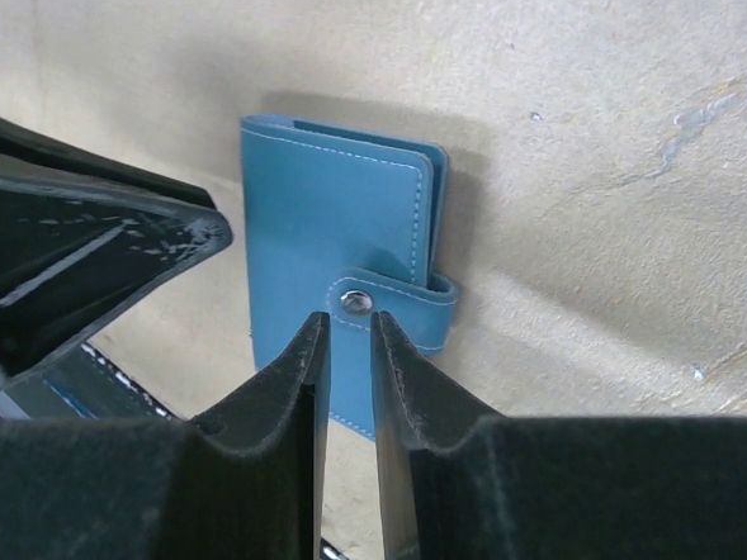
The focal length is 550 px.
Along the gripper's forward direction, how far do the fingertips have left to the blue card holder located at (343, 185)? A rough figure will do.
4cm
